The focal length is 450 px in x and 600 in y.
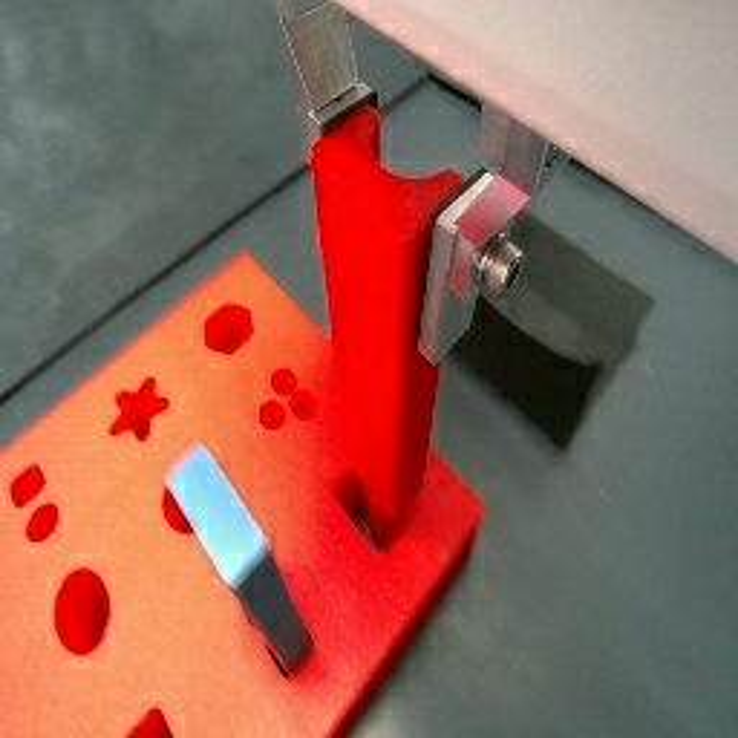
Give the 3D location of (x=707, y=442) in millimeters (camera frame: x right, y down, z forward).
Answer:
(243, 37, 313)

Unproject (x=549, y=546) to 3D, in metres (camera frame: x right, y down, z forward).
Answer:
(0.120, 0.083, 0.286)

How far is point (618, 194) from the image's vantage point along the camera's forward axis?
1.439 ft

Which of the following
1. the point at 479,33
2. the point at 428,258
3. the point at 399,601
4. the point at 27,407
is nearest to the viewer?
the point at 479,33

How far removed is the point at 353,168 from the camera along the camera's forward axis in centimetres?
13.0

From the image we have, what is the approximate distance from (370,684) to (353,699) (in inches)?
0.64

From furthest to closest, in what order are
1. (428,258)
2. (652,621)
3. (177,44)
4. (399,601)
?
(177,44)
(652,621)
(399,601)
(428,258)

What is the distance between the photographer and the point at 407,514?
0.25 meters

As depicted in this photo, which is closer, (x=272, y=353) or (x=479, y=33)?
(x=479, y=33)

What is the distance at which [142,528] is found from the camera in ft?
0.83

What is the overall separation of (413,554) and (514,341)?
0.441 ft

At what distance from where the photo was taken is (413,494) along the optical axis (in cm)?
23.2

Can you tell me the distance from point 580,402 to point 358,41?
15.16 inches

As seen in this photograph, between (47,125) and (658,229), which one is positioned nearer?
(47,125)

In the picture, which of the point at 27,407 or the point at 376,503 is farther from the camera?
the point at 27,407

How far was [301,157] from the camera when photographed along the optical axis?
470 mm

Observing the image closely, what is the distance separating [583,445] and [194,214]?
36.4 centimetres

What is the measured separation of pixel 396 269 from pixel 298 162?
0.38m

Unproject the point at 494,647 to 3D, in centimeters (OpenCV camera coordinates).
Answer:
(7.8, 12.0, 26.1)

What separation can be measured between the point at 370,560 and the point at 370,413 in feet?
0.26

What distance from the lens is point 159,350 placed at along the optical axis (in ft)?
1.02

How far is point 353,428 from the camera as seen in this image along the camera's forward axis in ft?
0.70

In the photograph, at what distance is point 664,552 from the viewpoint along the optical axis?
0.919ft
